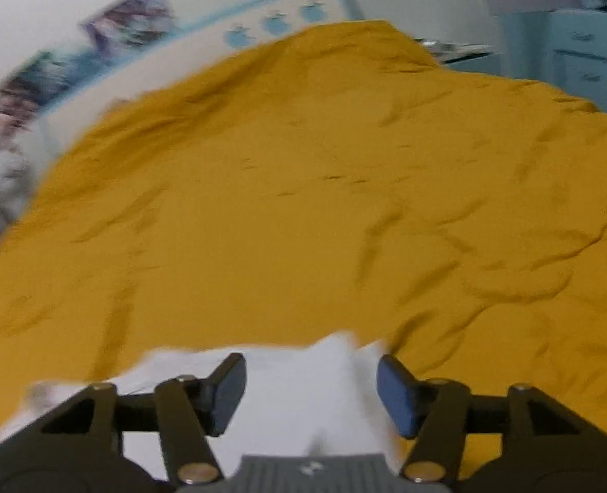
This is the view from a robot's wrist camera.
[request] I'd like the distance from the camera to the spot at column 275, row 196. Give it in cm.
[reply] 56.6 cm
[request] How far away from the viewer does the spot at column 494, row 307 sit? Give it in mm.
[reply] 250 mm
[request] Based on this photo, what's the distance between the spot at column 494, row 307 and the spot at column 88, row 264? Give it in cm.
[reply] 68.5 cm
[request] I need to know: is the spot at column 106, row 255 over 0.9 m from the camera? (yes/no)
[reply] No
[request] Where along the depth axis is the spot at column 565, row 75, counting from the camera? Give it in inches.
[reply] 54.4 in
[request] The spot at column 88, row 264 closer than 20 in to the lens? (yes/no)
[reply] No
